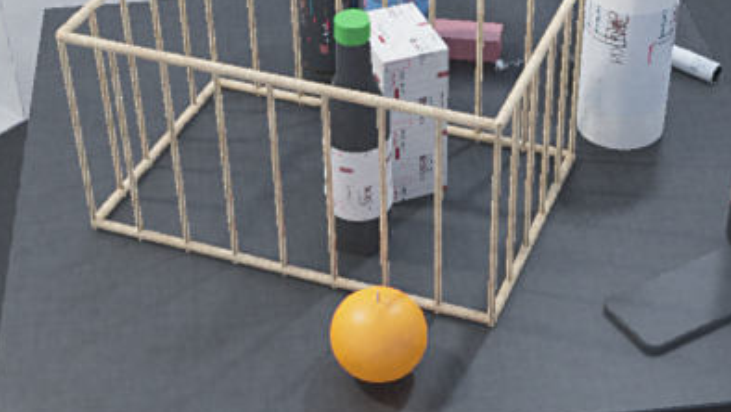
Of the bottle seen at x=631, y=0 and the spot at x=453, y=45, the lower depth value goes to the bottle seen at x=631, y=0.
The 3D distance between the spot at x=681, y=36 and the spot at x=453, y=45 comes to 0.26 m.
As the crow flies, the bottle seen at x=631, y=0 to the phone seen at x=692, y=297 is 0.29 m.
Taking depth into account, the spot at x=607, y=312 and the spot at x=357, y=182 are 0.25 m apart.
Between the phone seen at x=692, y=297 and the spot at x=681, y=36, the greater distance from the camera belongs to the spot at x=681, y=36.
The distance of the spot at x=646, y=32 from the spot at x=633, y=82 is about 0.06 m.
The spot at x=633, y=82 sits 1.38 m from the camera.
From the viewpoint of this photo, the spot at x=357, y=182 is 1.26 m away.
